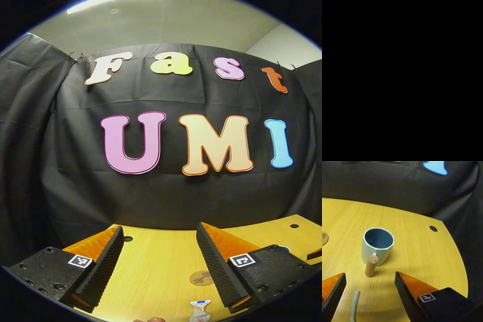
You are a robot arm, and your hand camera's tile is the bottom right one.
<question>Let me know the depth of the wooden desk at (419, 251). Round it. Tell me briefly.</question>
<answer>Close to 39 cm.</answer>
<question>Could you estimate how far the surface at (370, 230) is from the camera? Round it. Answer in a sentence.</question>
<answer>It's 24 cm away.</answer>
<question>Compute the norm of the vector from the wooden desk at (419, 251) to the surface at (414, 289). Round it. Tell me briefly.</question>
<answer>About 29 cm, straight-line.</answer>
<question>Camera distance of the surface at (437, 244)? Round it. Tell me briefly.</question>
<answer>About 46 cm.</answer>
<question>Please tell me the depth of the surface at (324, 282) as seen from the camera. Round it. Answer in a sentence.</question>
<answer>The camera is 8 cm from the surface at (324, 282).</answer>
